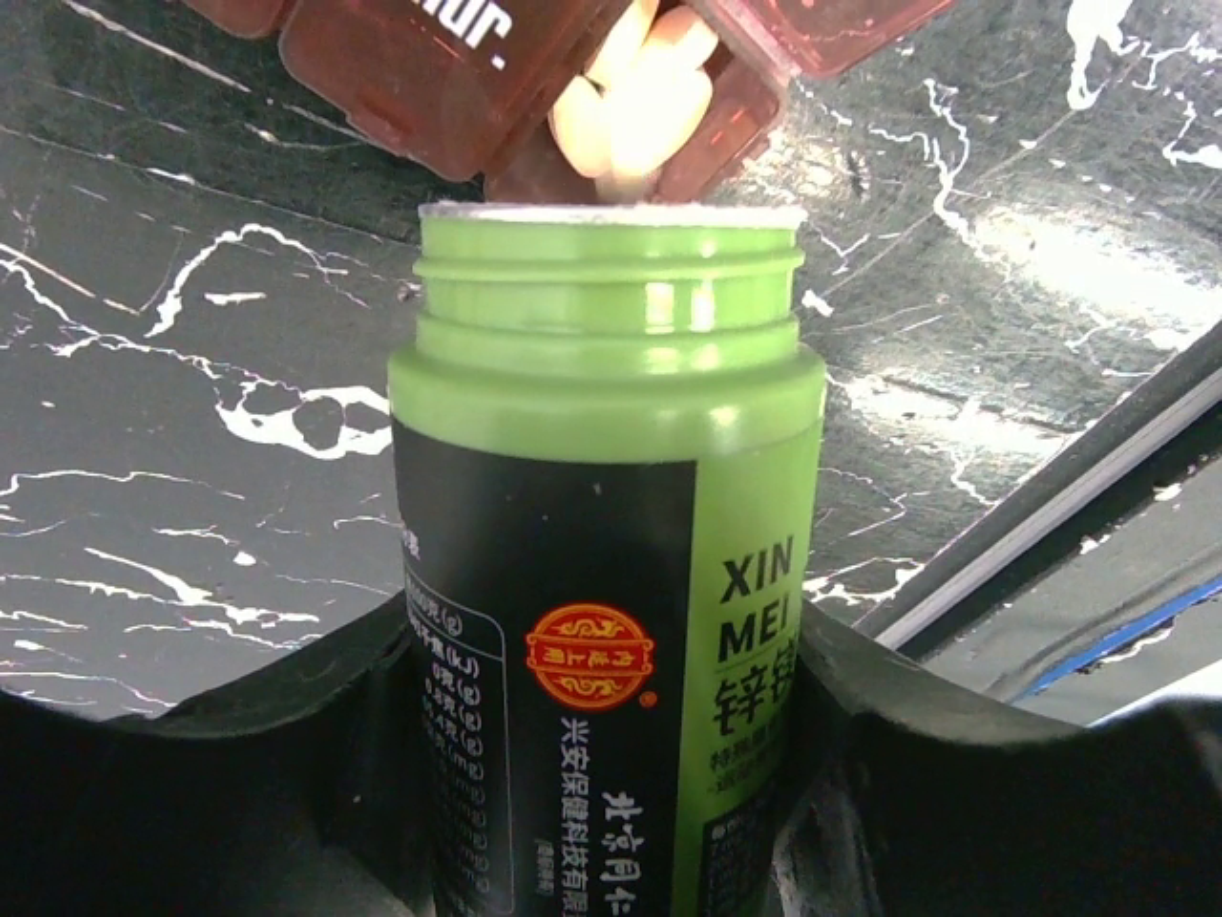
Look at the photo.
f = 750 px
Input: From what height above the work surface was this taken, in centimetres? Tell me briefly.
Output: It's 12.1cm up.
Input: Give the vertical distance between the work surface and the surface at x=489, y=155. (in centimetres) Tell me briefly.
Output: It's 2.2cm up.
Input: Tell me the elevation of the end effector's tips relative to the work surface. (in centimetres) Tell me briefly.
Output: I'd estimate 3.8cm.
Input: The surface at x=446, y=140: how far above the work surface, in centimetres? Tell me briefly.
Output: It's 2.3cm up.
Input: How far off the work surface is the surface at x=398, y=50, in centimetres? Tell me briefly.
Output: It's 2.3cm up.
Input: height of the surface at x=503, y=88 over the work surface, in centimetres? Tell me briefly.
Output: It's 2.3cm up.
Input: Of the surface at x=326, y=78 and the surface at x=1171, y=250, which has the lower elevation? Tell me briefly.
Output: The surface at x=1171, y=250 is lower.
